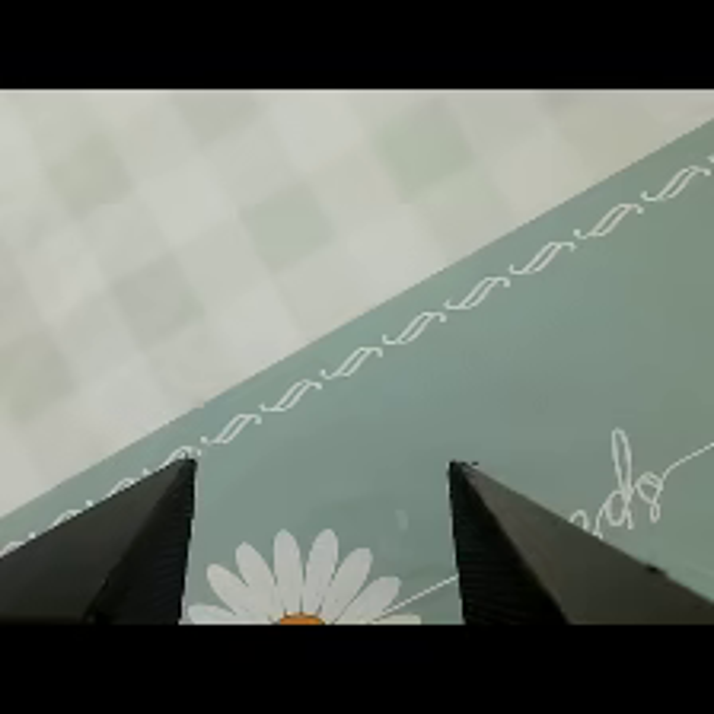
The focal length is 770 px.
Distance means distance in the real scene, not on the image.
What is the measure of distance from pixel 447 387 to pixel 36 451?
21.5cm

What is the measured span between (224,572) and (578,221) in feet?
0.802

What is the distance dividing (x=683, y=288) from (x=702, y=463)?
8.3cm

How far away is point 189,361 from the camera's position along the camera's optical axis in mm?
391

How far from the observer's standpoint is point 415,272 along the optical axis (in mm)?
379

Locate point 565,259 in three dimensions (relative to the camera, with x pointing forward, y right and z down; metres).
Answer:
(0.370, 0.113, -0.053)

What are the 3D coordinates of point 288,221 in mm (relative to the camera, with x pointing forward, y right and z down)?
(387, -22, -75)

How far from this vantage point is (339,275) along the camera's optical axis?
1.257ft

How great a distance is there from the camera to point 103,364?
397 mm

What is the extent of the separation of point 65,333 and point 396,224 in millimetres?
181

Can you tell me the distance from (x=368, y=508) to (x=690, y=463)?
153 mm

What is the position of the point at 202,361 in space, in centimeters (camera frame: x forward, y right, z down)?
(39.0, -6.6, -0.4)

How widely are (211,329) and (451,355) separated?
0.397ft

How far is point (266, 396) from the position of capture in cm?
38.5

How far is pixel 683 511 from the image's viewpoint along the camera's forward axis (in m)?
0.359

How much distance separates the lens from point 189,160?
0.394 meters

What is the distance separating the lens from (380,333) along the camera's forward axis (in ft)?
1.246

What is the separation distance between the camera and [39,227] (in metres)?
0.404
